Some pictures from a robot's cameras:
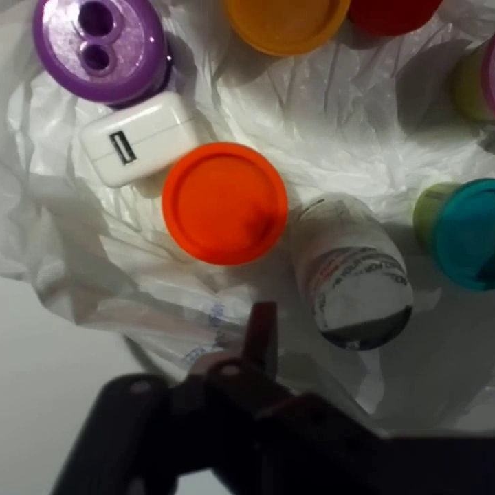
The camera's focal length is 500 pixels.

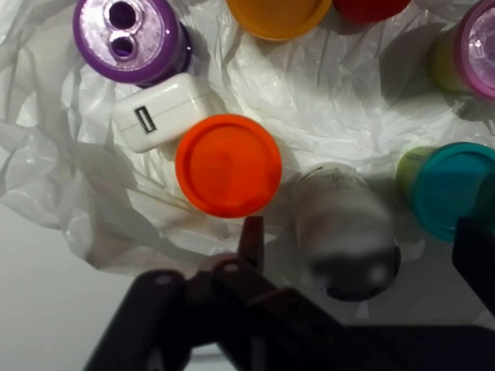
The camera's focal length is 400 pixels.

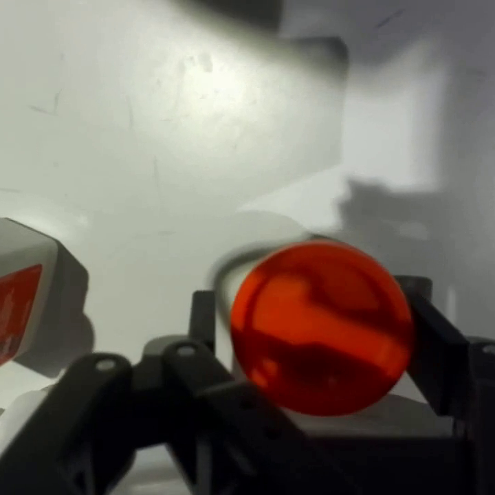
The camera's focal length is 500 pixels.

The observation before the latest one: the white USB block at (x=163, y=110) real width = 1 inch
